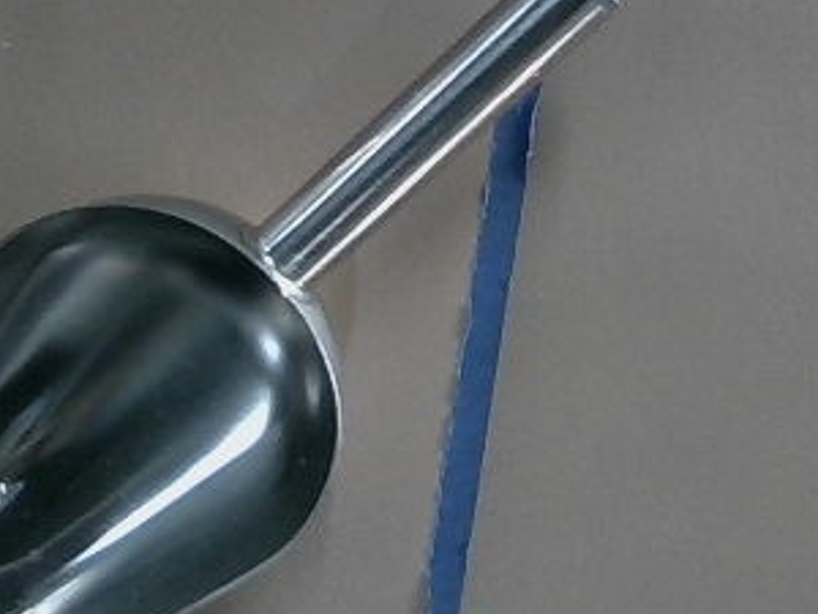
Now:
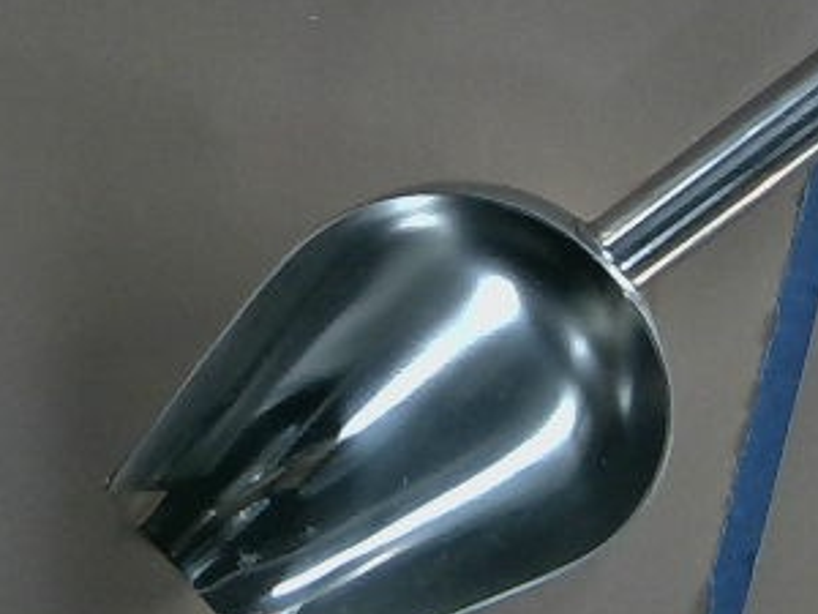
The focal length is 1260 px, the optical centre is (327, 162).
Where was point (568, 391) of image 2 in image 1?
[263, 393]
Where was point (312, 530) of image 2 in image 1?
[27, 545]
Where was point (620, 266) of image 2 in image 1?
[281, 267]
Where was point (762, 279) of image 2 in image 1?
[453, 276]
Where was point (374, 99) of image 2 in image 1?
[73, 122]
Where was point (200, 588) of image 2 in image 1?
out of view
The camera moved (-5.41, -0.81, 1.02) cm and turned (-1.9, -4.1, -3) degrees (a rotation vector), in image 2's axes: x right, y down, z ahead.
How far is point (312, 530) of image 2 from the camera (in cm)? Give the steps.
Same point in image 1: (27, 545)
Lens distortion: small
Without the rotation = (27, 545) rotated by (1.9, 4.1, 3) degrees = (105, 481)
Disparity in x = 105 - 312 = -207 px
Pixels from centre = 105 - 327 = -222 px
Depth = (focal length * move right - pixels from centre * move ahead) / disparity = (1260 * (-5.41) - (-222) * 1.02) / (-207) = (-6816.6 - (-226.44)) / (-207) = -6590.16 / (-207) = 31.8 cm
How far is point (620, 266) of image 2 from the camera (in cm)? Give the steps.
Same point in image 1: (281, 267)
Lens distortion: small
Without the rotation = (281, 267) rotated by (1.9, 4.1, 3) degrees = (367, 225)
Disparity in x = 367 - 620 = -253 px
Pixels from centre = 367 - 327 = 40 px
Depth = (focal length * move right - pixels from centre * move ahead) / disparity = (1260 * (-5.41) - 40 * 1.02) / (-253) = (-6816.6 - 40.8) / (-253) = -6857.4 / (-253) = 27.1 cm
